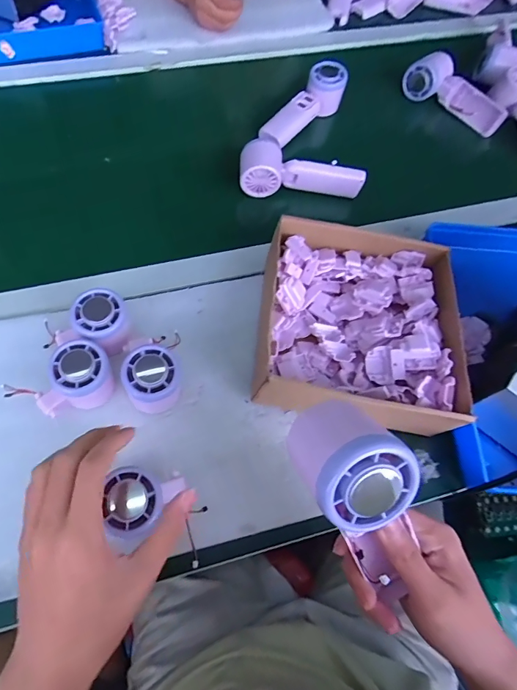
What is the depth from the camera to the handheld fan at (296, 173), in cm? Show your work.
Opposite edges: (239, 171), (366, 172)
Actual size across the view: about 17.4 cm
Apparent size = sqrt((366 - 239)^2 + (172 - 171)^2) = 127 px
Focal length: about 410 px
Distance from the camera = focal length * actual size / apparent size = 410 * 17.4 / 127 = 56.2 cm
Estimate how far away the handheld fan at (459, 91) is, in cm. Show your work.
Opposite edges: (414, 62), (490, 136)
Actual size across the view: about 17.2 cm
Apparent size = sqrt((490 - 414)^2 + (136 - 62)^2) = 106 px
Distance from the camera = focal length * actual size / apparent size = 410 * 17.2 / 106 = 66.5 cm
